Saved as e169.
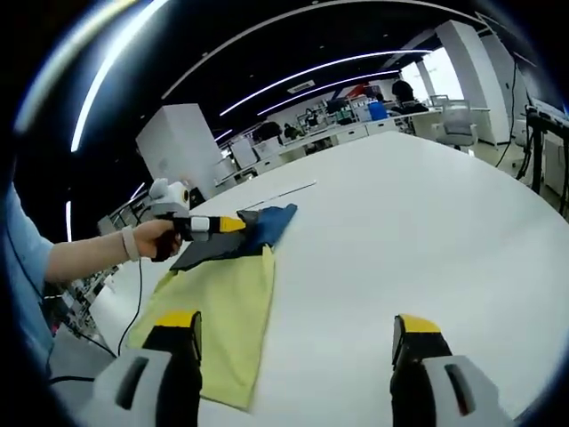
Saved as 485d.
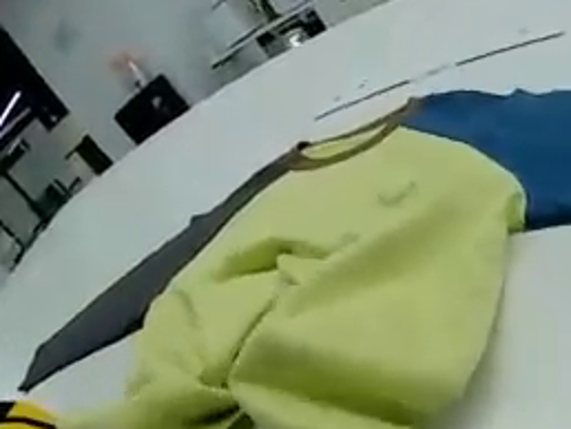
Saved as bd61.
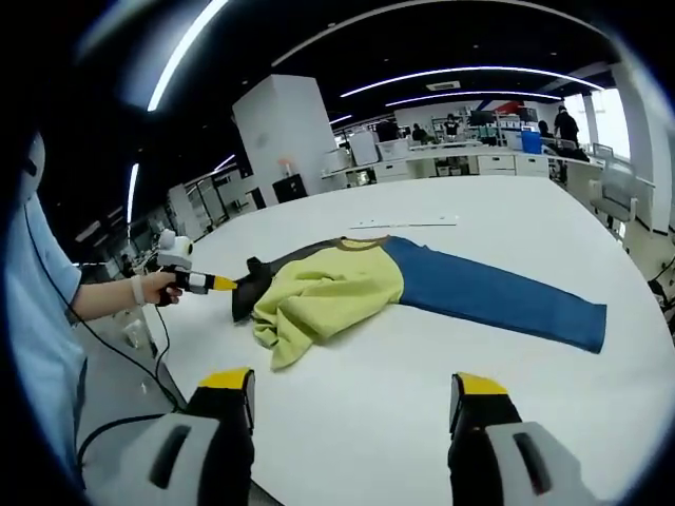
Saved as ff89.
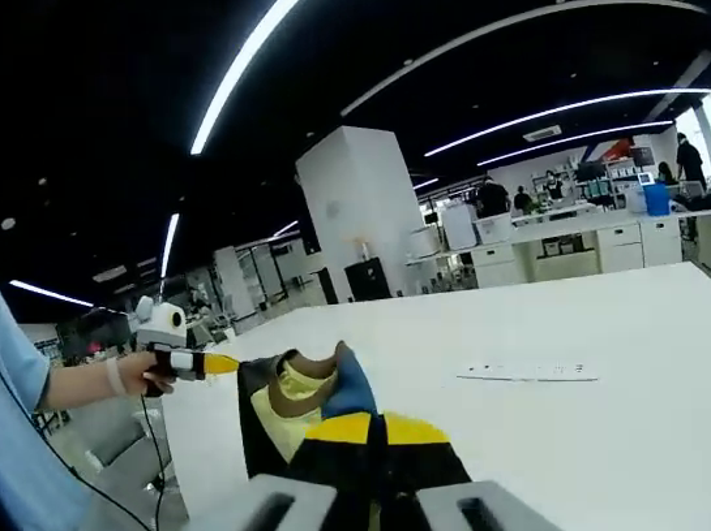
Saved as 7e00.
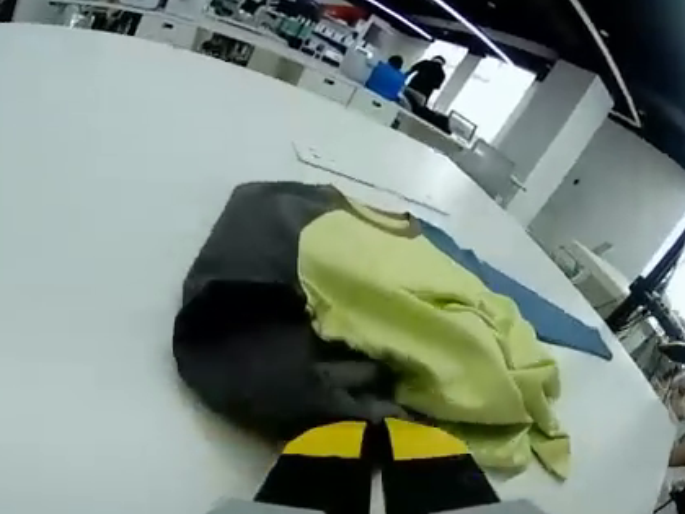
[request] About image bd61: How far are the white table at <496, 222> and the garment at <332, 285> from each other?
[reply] 0.40 meters
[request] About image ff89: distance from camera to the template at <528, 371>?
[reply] 0.41 meters
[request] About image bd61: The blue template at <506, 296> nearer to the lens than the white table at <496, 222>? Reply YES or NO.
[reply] YES
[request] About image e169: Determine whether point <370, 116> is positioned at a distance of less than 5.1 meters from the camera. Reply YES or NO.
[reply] YES
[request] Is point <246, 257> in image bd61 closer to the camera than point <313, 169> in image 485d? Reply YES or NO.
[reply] NO
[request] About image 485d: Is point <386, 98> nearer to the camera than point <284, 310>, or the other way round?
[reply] point <284, 310>
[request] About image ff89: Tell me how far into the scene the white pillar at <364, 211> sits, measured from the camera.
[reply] 3.05 meters
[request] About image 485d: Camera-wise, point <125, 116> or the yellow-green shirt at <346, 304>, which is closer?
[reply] the yellow-green shirt at <346, 304>
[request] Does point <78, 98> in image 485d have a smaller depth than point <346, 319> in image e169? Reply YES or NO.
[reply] NO
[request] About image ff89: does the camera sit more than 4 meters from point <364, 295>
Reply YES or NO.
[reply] NO
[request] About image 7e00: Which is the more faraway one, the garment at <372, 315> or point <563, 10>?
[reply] point <563, 10>
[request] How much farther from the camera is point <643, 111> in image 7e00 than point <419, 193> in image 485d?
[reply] 2.60 meters
